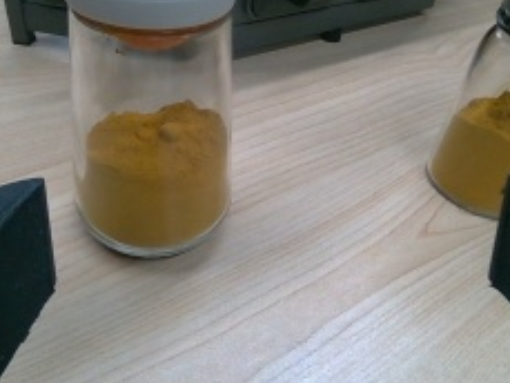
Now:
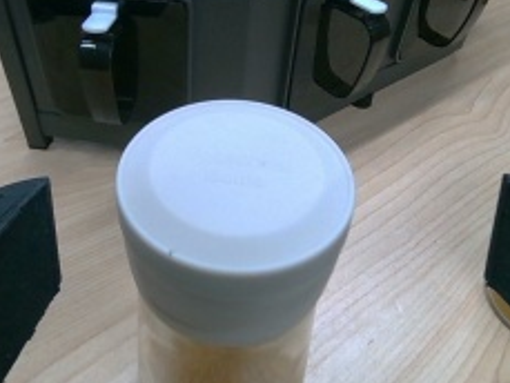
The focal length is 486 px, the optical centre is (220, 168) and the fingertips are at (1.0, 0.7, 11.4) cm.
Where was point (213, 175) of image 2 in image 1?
out of view
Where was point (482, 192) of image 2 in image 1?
[435, 105]
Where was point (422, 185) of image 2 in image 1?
[378, 96]
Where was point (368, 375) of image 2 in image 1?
[301, 215]
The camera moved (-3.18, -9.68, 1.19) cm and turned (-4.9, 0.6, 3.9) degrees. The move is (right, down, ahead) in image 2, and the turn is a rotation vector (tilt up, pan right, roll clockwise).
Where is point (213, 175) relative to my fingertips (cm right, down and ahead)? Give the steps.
Same point in image 1: out of view, so can't triangulate
Estimated depth ~ 12.0 cm
Right of the camera = (x - centre x) * depth / focal length = (213 - 220) * 12.0 / 486 = -0.2 cm
Down from the camera = (y - centre y) * depth / focal length = (175 - 168) * 12.0 / 486 = 0.2 cm
Offset = (right, down, depth) - fingertips = (-0.2, 0.2, 12.0) - (1.0, 0.7, 11.4) = (-1.2, -0.5, 0.6) cm
Would closing now pinch that exact spot? maybe
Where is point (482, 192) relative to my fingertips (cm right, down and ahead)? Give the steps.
Same point in image 1: (435, 105)
Lens distortion: small
Corrected for the turn = (435, 105) rotated by (4.9, -0.6, -3.9) degrees = (426, 48)
Disparity in y = 48 - 192 = -144 px
Pixels from centre = 48 - 168 = -120 px
Depth = (focal length * move down - pixels from centre * move ahead) / disparity = (486 * (-9.68) - (-120) * 1.19) / (-144) = (-4704.48 - (-142.8)) / (-144) = -4561.68 / (-144) = 31.7 cm
Right of the camera = (x - centre x) * depth / focal length = (482 - 220) * 31.7 / 486 = 17.1 cm
Down from the camera = (y - centre y) * depth / focal length = (192 - 168) * 31.7 / 486 = 1.6 cm
Offset = (right, down, depth) - fingertips = (17.1, 1.6, 31.7) - (1.0, 0.7, 11.4) = (16.1, 0.9, 20.3) cm
Would closing now pinch that exact spot? no
